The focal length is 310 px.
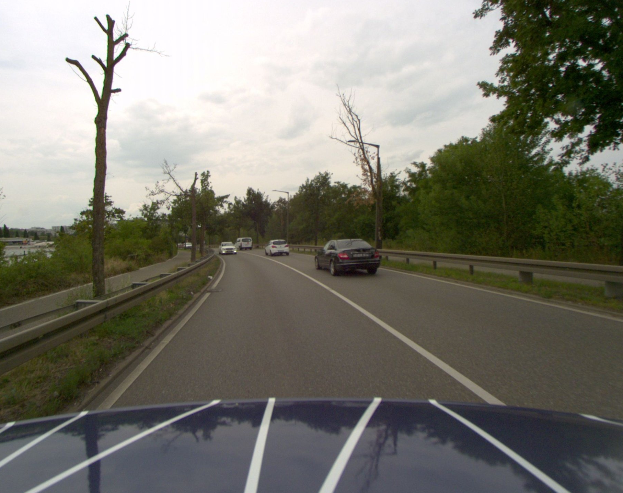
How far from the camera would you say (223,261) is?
24.3 meters

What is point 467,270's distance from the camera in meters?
10.4

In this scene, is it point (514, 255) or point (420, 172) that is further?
point (420, 172)

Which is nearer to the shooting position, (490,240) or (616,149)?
(616,149)

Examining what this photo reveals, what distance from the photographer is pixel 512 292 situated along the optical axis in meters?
9.74

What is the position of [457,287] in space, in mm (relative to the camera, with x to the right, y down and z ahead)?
(4435, 1274, 10476)

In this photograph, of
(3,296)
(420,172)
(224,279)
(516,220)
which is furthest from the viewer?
(420,172)

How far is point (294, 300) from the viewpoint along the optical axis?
962cm

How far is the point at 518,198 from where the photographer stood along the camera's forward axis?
1697cm

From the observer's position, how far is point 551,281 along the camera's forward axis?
25.1 ft

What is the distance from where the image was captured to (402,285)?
475 inches

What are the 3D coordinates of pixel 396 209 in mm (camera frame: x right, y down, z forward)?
(9984, -4516, 39702)

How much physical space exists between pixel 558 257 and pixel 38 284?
19873 millimetres

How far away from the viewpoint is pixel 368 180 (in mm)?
18912

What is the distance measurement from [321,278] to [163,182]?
10.2 m

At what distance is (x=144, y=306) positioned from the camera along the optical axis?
17.9 feet

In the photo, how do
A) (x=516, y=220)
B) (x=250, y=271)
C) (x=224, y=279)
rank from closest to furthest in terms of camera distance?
(x=224, y=279) → (x=250, y=271) → (x=516, y=220)

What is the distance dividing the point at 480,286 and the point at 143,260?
16.4 m

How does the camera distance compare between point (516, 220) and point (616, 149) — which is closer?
point (616, 149)

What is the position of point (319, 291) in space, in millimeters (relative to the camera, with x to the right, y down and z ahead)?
(184, 1605, 11292)

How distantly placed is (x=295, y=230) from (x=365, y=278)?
51666mm

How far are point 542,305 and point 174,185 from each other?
54.0 ft

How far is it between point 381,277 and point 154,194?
12.9 m
